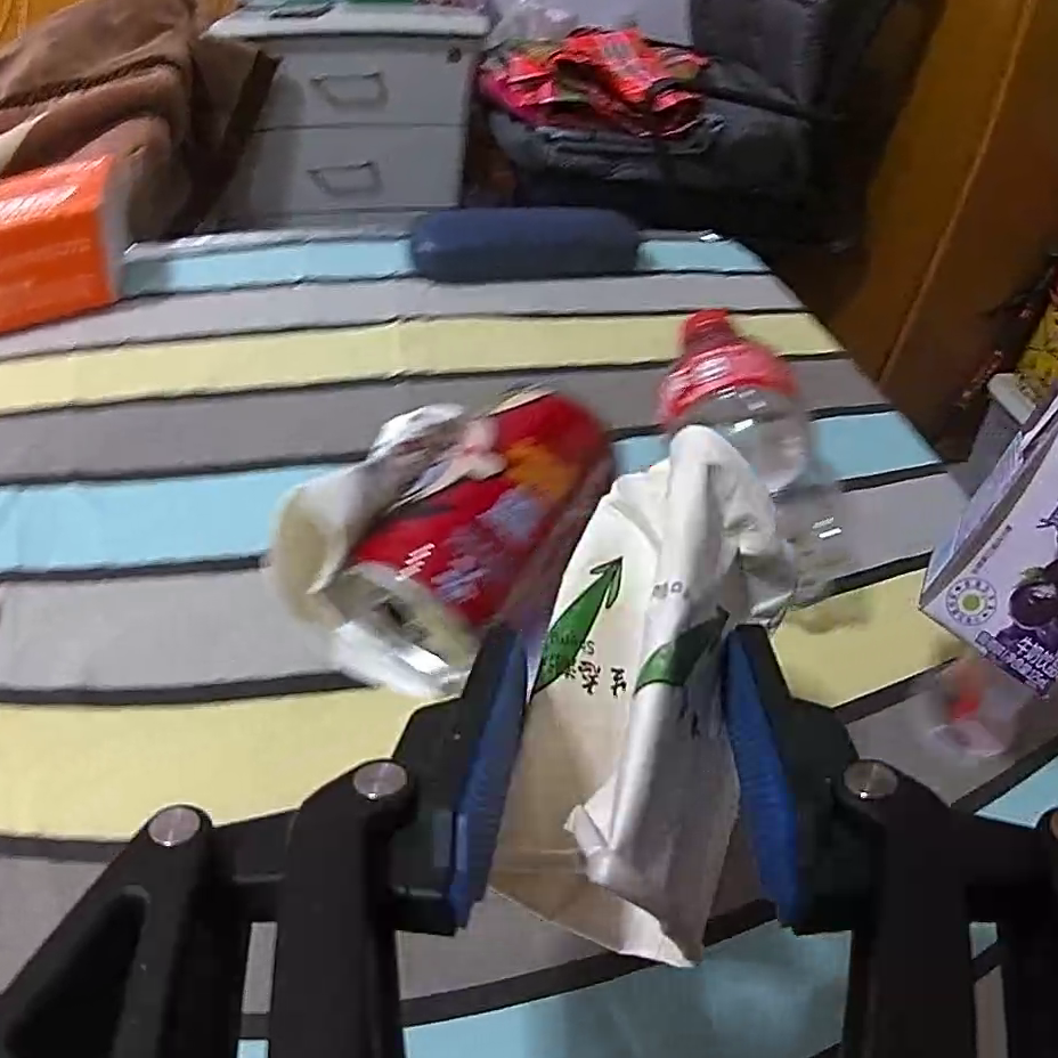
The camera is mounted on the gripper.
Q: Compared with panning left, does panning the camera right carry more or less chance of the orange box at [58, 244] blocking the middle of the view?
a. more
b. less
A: b
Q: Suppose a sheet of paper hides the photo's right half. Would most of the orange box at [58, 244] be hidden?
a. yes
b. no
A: b
